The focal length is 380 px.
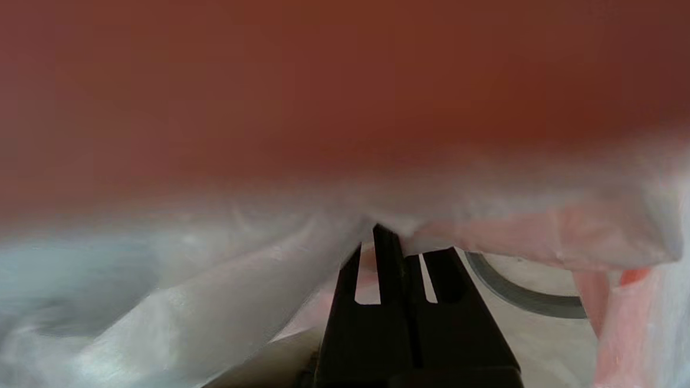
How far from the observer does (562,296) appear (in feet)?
1.342

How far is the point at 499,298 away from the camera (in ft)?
1.379

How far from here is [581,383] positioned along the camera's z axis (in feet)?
1.529

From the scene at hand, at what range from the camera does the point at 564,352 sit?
0.445m

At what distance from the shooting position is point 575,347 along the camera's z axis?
43.9cm

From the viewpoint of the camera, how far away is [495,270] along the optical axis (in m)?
0.402

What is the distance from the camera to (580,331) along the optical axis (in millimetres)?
427

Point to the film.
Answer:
(156, 294)

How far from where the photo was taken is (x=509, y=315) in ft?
1.408
